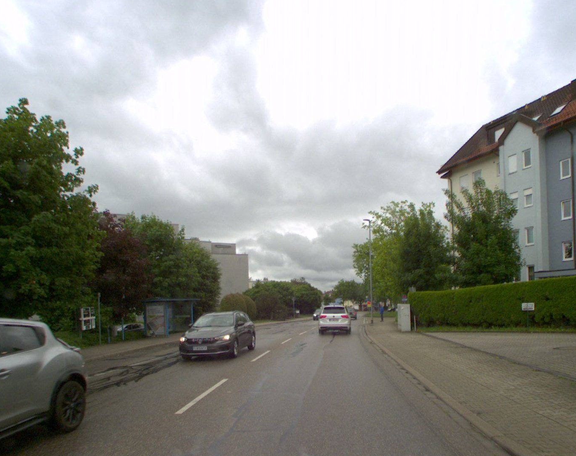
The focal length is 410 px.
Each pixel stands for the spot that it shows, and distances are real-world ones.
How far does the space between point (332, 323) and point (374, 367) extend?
40.6ft

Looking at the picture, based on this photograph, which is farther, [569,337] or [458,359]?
[569,337]

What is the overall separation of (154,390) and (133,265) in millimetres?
15923

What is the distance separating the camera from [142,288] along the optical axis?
2283 centimetres

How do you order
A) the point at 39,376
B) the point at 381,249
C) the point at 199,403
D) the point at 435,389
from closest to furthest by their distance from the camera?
the point at 39,376, the point at 199,403, the point at 435,389, the point at 381,249

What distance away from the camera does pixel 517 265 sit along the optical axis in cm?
2567

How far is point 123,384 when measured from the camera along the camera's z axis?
8.48 metres

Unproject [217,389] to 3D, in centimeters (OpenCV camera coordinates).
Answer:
(-134, 302, 743)

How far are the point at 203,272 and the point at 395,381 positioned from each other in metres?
26.7

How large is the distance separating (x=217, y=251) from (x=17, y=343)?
67911mm

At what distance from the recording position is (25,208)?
40.5 feet

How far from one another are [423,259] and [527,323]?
13520 mm

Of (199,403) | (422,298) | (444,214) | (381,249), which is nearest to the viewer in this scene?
(199,403)

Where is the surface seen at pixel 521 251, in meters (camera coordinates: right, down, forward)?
(17.45, 1.81, 30.69)

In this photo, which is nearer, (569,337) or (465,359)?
(465,359)

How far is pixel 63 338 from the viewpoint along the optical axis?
18.0 ft

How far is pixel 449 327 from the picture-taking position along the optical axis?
19.6m

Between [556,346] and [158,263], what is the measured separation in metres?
22.6

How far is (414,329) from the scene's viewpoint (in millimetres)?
22053

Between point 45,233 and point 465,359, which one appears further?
point 45,233

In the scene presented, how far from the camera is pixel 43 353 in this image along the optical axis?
487 cm

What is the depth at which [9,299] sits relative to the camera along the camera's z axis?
13719 millimetres

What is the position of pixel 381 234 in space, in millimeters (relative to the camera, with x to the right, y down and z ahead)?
(14686, 1256, 64684)
